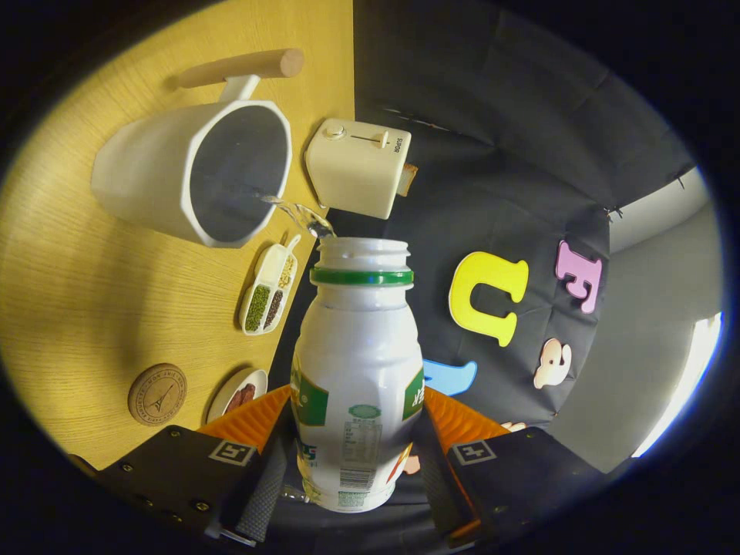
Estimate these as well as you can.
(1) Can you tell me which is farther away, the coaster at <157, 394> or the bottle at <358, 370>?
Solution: coaster
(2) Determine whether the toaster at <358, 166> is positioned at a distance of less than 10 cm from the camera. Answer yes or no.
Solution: no
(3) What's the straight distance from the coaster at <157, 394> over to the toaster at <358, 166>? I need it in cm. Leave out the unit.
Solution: 41.2
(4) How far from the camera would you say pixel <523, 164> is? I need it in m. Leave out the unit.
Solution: 0.740
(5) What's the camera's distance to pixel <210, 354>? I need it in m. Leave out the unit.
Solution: 0.260
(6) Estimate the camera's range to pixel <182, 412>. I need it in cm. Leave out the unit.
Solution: 19.3
